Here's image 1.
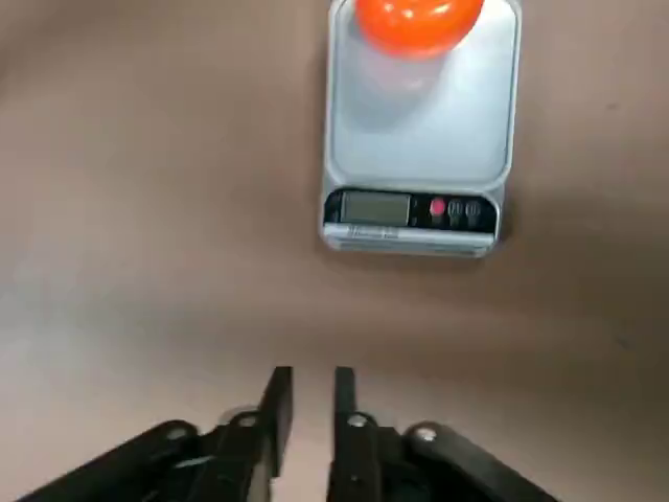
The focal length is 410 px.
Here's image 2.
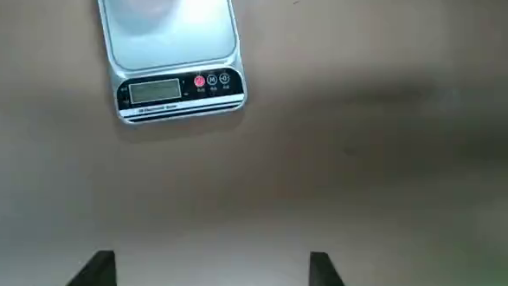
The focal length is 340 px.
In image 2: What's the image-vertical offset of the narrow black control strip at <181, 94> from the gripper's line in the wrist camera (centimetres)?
up 8.3 cm
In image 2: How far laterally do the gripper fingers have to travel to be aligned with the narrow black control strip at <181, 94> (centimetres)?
left 5.3 cm
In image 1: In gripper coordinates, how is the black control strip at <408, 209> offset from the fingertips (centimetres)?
right 6.4 cm, then up 6.6 cm, then forward 18.7 cm
